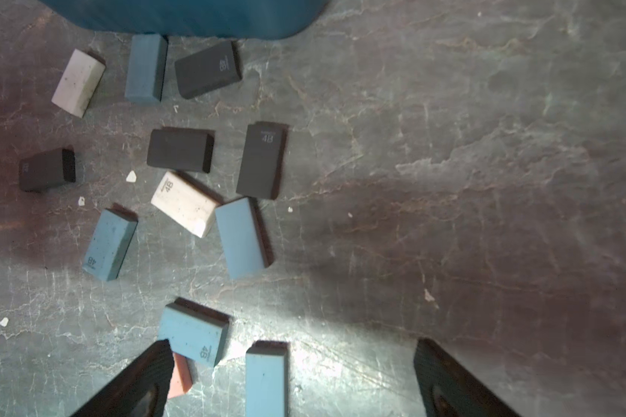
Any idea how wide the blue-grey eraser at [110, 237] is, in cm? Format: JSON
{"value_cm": 2.6}
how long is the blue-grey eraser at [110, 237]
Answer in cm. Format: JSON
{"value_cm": 4.7}
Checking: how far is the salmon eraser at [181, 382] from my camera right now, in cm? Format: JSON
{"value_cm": 16.3}
